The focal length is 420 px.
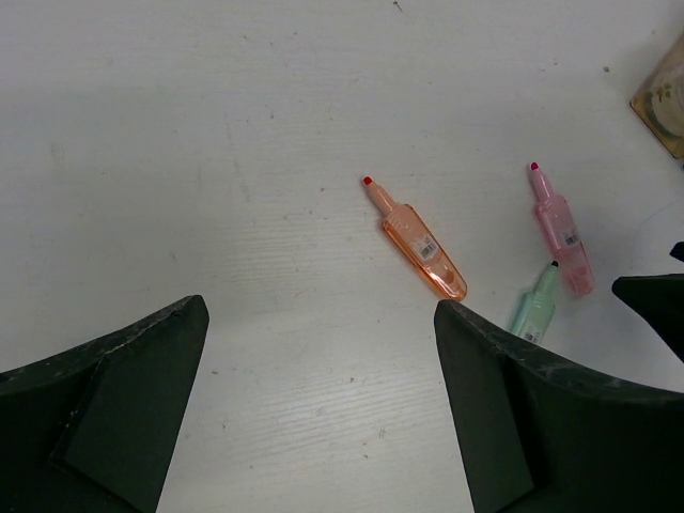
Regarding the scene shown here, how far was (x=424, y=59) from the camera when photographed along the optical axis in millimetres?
333

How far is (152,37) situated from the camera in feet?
0.928

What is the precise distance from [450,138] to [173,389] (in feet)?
0.941

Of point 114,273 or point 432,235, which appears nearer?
point 114,273

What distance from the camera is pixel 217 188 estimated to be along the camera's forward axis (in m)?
0.286

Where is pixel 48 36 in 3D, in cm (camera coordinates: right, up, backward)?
(-18.4, 14.4, -26.7)

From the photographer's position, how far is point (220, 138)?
28.9cm

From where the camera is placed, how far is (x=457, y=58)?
341 millimetres

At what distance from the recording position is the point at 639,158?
380 mm

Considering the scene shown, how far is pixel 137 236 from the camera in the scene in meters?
0.271

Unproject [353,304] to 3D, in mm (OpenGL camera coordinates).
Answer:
(14, -31, -303)

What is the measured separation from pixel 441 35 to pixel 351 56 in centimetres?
8.3

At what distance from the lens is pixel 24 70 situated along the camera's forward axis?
262 mm

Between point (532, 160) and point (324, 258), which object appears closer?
point (324, 258)

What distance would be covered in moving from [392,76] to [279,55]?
8.8cm

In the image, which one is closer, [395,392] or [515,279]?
[395,392]

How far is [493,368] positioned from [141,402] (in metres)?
0.085

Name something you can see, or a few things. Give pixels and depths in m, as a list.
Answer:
- orange pen (422,241): 0.306 m
